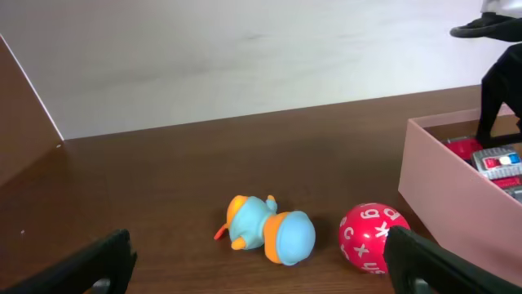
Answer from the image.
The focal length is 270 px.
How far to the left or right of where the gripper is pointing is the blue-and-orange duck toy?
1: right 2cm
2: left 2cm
1
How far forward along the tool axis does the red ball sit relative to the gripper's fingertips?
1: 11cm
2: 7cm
1
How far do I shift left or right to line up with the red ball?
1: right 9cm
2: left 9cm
1
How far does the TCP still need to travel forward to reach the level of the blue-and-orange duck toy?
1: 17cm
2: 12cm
2
